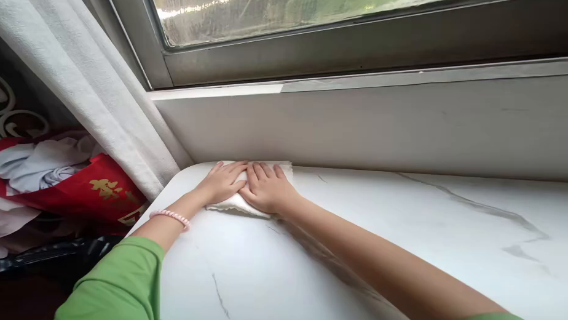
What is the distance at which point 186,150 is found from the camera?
1.525ft

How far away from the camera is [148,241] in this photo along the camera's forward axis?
0.596 ft

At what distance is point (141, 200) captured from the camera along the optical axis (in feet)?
1.254

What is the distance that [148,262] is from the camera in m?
0.165

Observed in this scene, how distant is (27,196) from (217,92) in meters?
0.416

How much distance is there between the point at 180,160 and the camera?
45.4cm

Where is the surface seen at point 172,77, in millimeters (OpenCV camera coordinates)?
(-248, -259, 442)

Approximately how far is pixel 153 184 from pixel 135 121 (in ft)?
0.576

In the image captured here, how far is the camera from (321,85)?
1.228 ft

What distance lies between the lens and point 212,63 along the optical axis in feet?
1.373

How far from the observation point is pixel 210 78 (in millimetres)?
449

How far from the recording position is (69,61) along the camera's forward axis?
21.5cm

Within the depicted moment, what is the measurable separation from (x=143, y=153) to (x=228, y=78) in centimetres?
27.6

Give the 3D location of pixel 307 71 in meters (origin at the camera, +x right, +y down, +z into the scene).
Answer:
(0.033, -0.211, 0.444)

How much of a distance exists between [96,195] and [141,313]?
288mm

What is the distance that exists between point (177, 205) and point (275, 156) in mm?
249

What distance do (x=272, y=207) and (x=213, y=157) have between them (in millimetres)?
238

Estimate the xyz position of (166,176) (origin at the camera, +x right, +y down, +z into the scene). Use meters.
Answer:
(-0.266, 0.044, 0.412)
